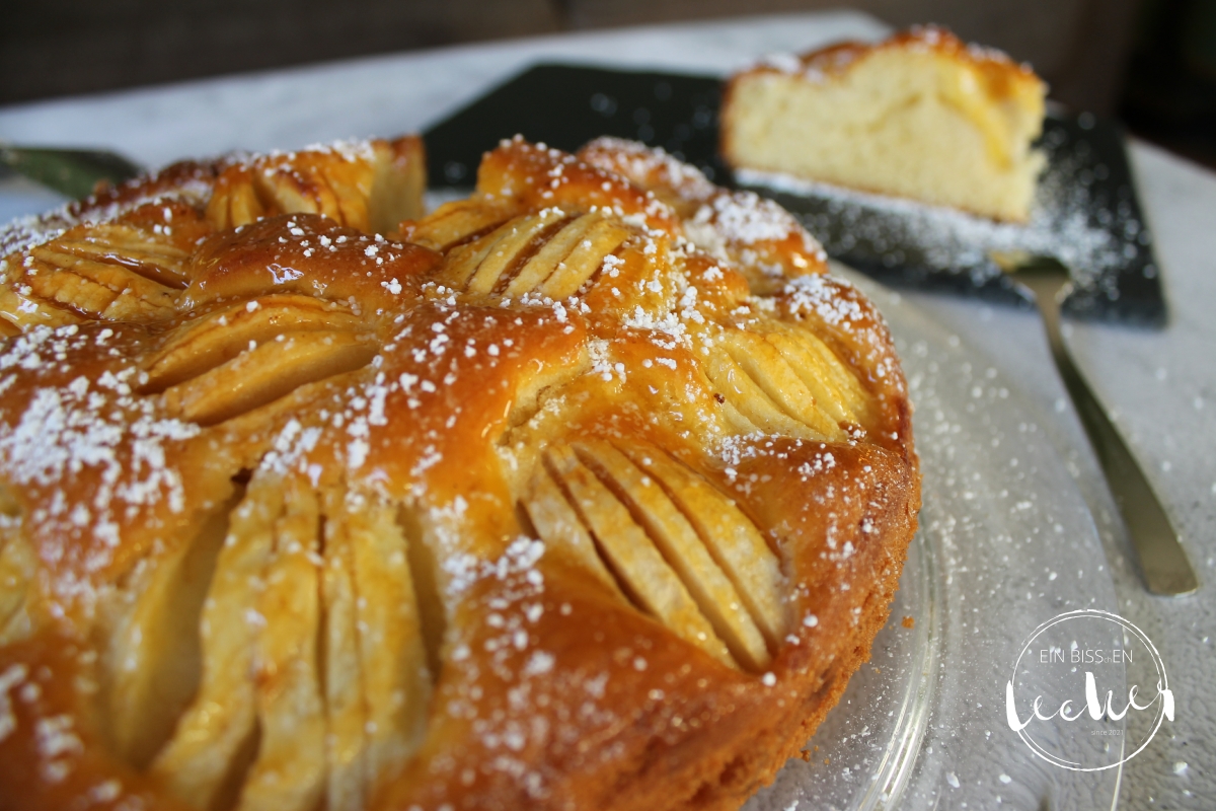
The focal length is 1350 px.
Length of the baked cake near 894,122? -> 11.1 cm.
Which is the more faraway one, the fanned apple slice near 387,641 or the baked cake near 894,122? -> The baked cake.
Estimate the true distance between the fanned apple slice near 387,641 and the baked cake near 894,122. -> 32.6 cm.
